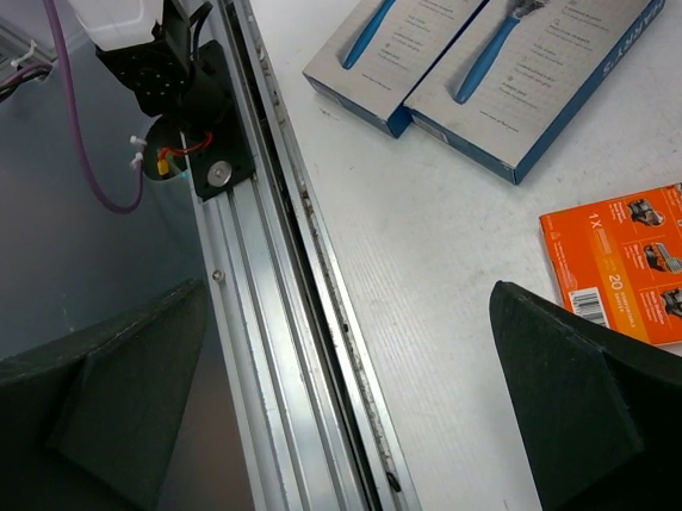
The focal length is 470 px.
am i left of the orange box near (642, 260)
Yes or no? yes
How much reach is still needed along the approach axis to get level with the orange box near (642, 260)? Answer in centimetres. 9.2
